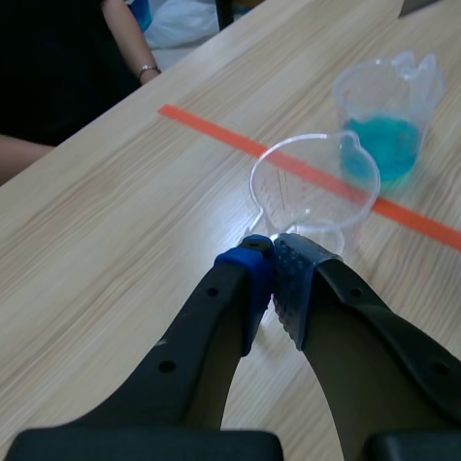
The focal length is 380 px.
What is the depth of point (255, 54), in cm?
55.9
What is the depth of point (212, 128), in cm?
46.8
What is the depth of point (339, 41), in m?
0.556
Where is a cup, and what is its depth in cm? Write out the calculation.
Position in the image: (387, 99)
Endpoints: (380, 59), (410, 169)
Span in the image = √((410 − 380)² + (169 − 59)²) = 114 px
Actual span ≈ 11.0 cm
Depth = focal length × actual span ÷ span in the image = 380 × 11.0 ÷ 114 = 36.7 cm
